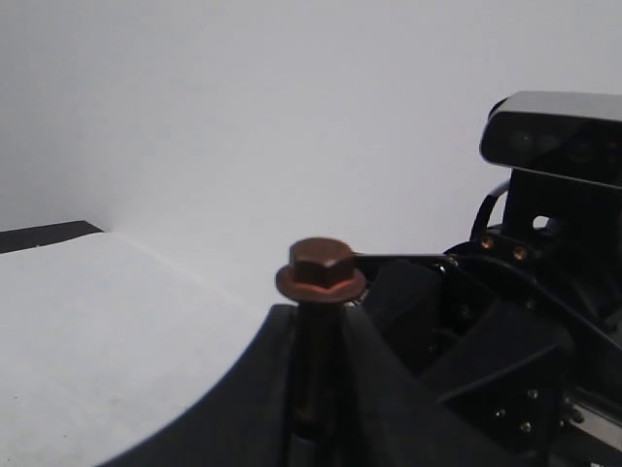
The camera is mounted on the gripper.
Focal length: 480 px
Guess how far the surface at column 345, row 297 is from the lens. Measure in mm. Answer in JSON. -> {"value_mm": 104}
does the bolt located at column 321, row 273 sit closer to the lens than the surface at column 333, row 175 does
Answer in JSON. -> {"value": true}
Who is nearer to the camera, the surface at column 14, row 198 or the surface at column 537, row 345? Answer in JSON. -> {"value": "surface at column 537, row 345"}
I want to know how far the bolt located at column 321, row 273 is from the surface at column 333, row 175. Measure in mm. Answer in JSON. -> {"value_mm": 520}
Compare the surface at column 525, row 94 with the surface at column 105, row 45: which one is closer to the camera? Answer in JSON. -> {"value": "surface at column 525, row 94"}
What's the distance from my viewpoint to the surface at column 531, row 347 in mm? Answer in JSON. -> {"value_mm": 139}
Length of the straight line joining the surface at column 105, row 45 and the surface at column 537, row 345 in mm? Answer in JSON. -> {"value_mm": 734}
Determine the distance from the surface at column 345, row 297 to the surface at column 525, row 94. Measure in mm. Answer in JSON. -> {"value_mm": 132}
